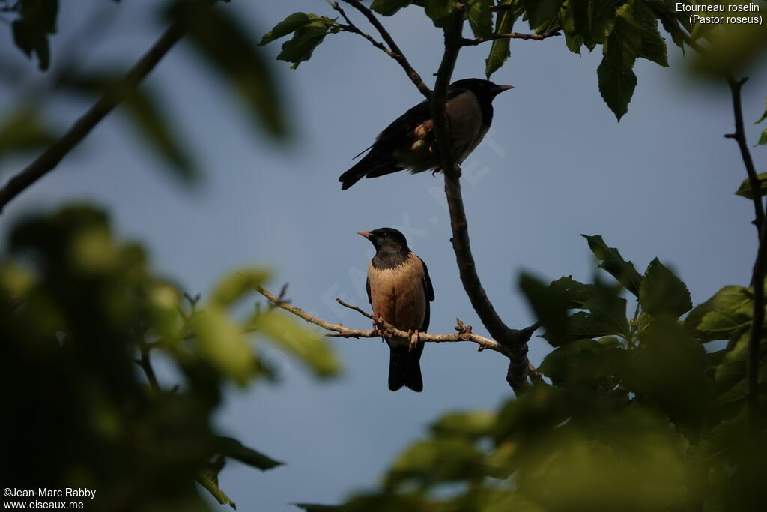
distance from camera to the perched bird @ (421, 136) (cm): 122
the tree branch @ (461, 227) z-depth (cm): 104
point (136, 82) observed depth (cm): 50
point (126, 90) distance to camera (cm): 50
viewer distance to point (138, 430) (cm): 53
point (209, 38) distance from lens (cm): 49
